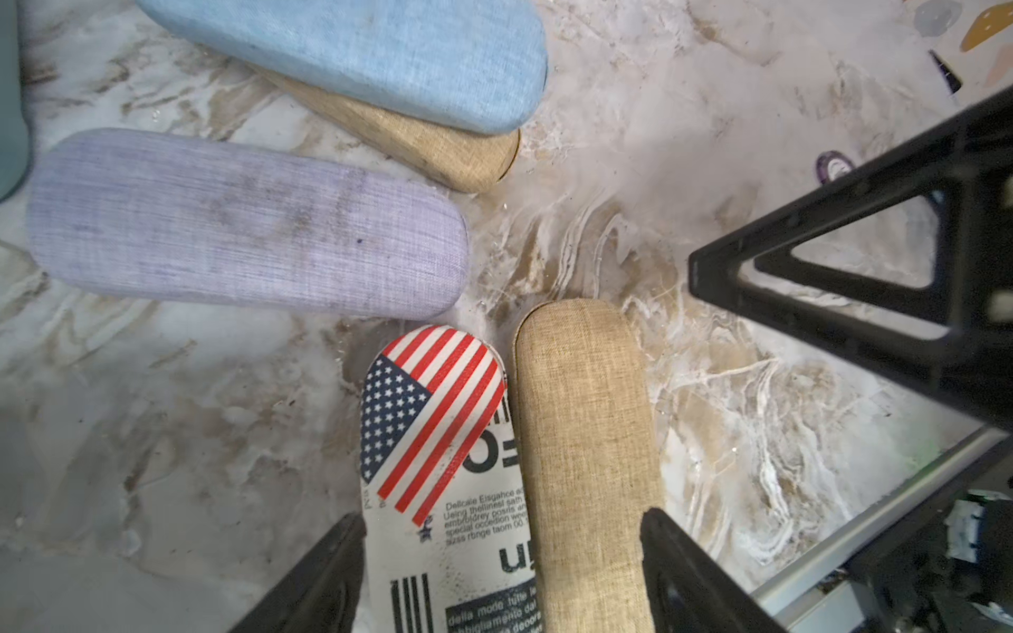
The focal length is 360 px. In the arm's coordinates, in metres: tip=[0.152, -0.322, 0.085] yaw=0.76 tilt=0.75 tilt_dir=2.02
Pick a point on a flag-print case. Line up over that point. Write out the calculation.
Flag-print case: at (445, 510)
Going straight down, the gripper lands at: (470, 498)
Offset right in the picture ≈ -0.009 m
Offset up in the picture ≈ -0.004 m
Picture right, in the arm's axes = (cos(yaw), sin(yaw)) = (cos(0.76), sin(0.76)) = (0.725, 0.689)
Picture up, in the arm's axes = (-sin(yaw), cos(yaw)) = (-0.689, 0.725)
Move = offset right × picture right + offset up × picture up = -0.009 × (0.725, 0.689) + (-0.004) × (-0.689, 0.725) = (-0.004, -0.009) m
New position = tip + move = (0.152, -0.322) + (-0.004, -0.009) = (0.148, -0.331) m
Distance to move = √((-0.004)² + (-0.009)²) = 0.010 m
Lined up already (within 0.02 m)? 0.010 < 0.02, so yes
